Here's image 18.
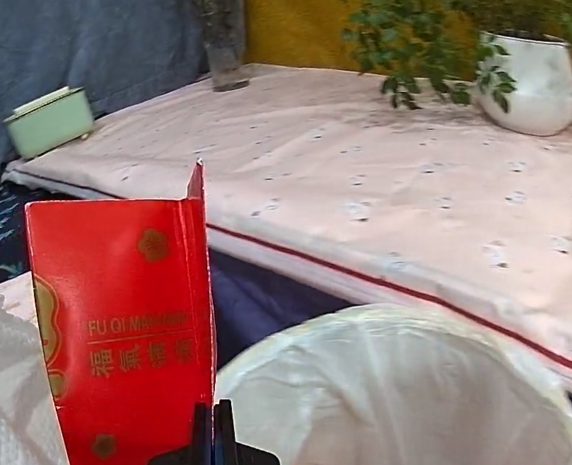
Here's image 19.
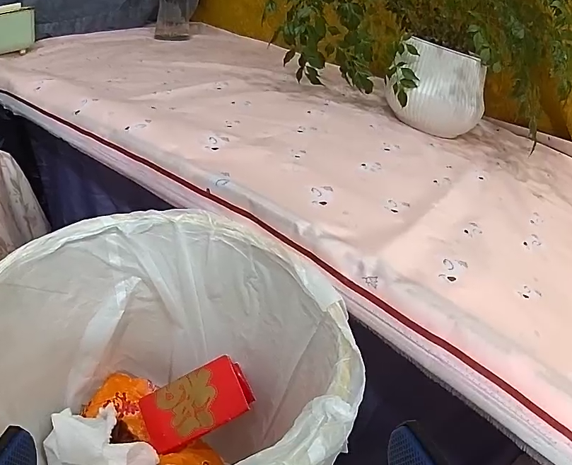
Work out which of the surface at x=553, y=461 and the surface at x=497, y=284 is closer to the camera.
the surface at x=553, y=461
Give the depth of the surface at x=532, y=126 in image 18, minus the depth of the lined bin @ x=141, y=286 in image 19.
6.9 inches
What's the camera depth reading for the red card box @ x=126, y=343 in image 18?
about 4.5 inches
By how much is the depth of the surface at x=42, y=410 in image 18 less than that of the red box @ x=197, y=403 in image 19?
7.2 inches
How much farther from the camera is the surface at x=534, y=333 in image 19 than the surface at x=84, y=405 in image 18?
6.4 inches
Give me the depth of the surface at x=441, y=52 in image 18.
about 21.7 inches
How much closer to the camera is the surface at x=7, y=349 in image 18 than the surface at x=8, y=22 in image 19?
24.5 inches
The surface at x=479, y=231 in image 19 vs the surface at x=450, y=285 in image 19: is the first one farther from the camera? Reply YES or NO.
YES
